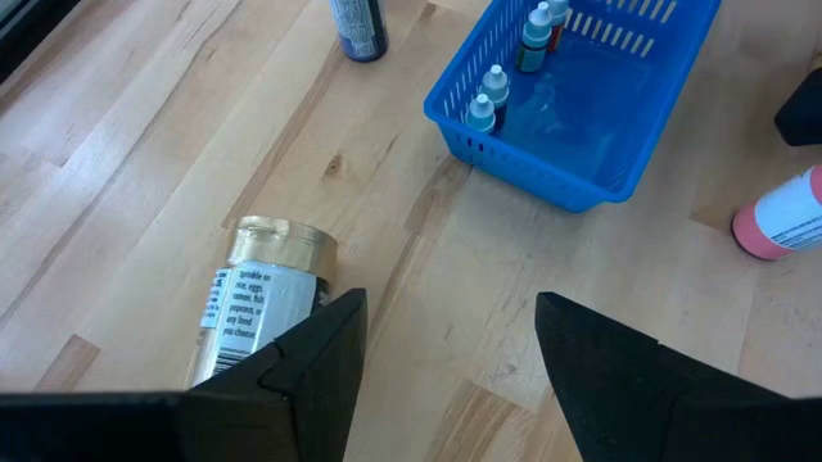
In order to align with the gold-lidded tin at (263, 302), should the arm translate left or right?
Left
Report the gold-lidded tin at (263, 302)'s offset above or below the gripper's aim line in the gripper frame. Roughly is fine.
Down by 4 cm
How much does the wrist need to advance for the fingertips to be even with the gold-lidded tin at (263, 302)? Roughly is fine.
7 cm
